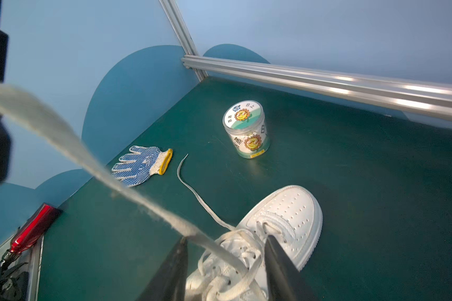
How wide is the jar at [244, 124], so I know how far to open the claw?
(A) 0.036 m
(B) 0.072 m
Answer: B
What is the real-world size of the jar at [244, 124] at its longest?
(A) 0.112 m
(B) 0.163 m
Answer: A
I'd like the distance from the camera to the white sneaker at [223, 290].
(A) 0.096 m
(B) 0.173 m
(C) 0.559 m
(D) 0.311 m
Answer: B
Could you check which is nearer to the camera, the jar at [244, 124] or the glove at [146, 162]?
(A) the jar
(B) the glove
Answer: A
